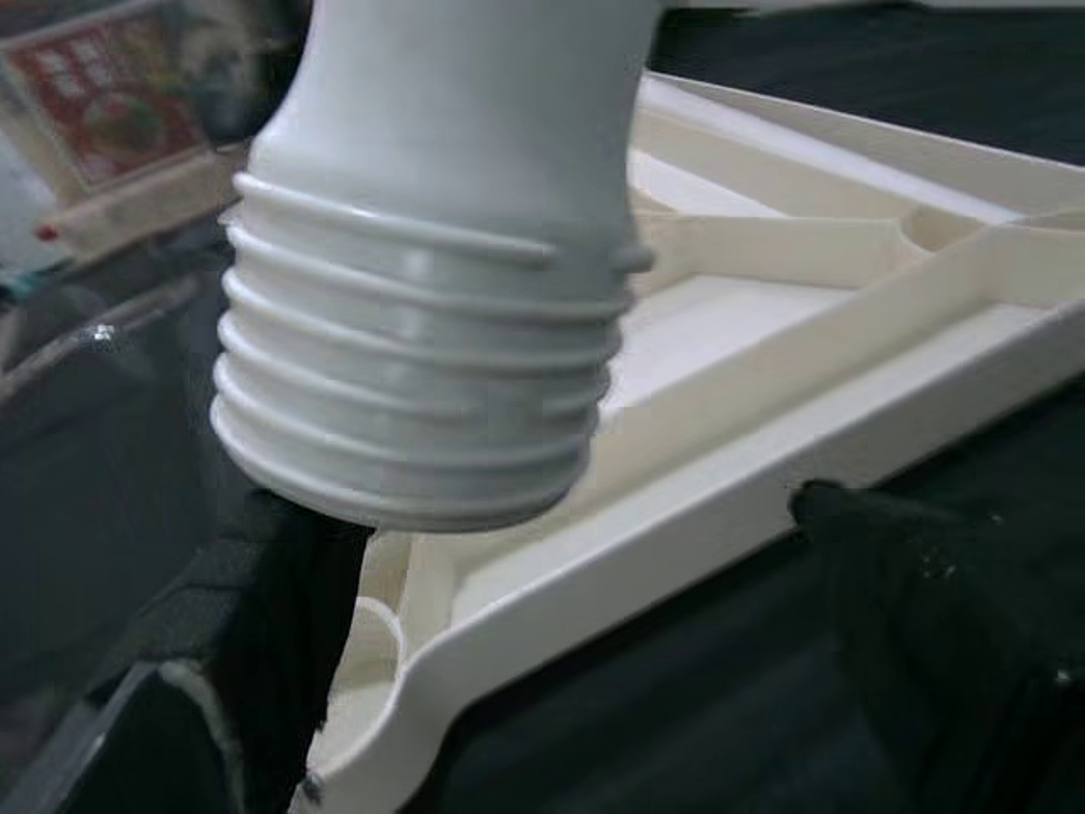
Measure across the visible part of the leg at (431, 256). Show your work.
Actual span ≈ 4.1 cm
Endpoints: (230, 237), (632, 275)
Span in pixels = sqrt((632 - 230)^2 + (275 - 237)^2) = 404 px
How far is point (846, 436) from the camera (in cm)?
19.9
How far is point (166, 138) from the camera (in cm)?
98.3
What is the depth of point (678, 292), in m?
0.340
